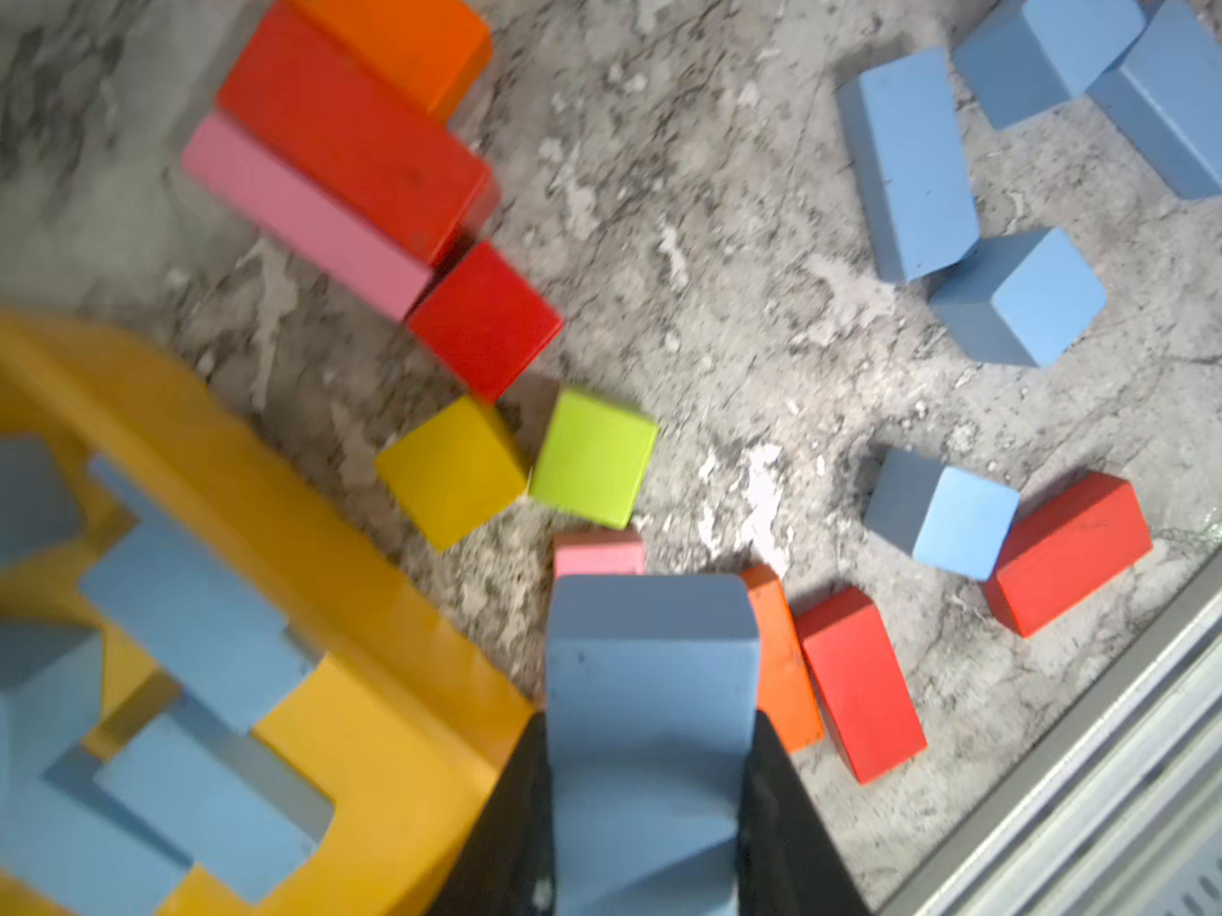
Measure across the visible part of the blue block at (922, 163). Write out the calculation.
Physical size ≈ 3.2 cm
Edges: (858, 178), (964, 155)
Size in pixels = √((964 - 858)² + (178 - 155)²) = 108 px
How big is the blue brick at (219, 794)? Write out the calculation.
Physical size ≈ 5.9 cm
Edges: (141, 733), (304, 861)
Size in pixels = √((304 - 141)² + (861 - 733)²) = 207 px
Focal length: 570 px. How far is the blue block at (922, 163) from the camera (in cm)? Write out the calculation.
Distance = focal length · physical size / size in pixels = 570 · 3.2 / 108 = 16.9 cm
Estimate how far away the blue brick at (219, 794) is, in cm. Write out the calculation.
Distance = focal length · physical size / size in pixels = 570 · 5.9 / 207 = 16.2 cm
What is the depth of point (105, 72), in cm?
14.9
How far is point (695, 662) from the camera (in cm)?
6.8
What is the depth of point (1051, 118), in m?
0.193
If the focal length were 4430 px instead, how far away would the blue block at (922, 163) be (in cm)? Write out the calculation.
Distance = focal length · physical size / size in pixels = 4430 · 3.2 / 108 = 131.3 cm
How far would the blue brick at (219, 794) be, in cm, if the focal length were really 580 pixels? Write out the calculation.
Distance = focal length · physical size / size in pixels = 580 · 5.9 / 207 = 16.5 cm
